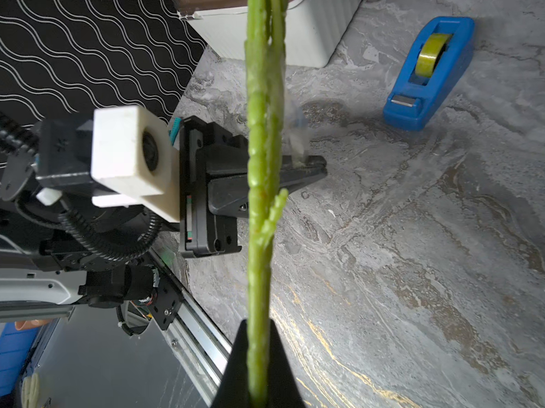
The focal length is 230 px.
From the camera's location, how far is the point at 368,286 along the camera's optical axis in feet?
0.99

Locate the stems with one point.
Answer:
(261,141)

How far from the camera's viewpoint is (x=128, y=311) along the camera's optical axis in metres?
0.48

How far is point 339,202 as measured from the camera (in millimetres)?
346

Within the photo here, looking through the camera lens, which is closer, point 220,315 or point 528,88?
point 528,88

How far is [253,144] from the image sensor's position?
6.9cm

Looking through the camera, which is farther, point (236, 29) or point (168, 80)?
point (168, 80)

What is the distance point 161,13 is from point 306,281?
71.8 centimetres

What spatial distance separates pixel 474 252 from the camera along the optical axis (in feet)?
0.86

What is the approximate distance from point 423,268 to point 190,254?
26.0 centimetres

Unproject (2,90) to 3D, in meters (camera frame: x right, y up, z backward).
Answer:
(-0.533, 0.208, -0.426)

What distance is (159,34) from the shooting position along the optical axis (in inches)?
23.97

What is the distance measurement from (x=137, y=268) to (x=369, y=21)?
1.967 feet

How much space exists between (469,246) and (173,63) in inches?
30.06

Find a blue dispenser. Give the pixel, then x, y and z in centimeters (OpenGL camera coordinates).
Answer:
[427,68], at (18.4, 15.1, -28.9)

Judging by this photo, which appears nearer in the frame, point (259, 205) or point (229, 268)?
point (259, 205)

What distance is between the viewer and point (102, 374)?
19.56 inches

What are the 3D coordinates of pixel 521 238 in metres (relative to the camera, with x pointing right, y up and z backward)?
(0.246, -0.032, -0.248)

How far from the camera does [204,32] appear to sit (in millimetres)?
483
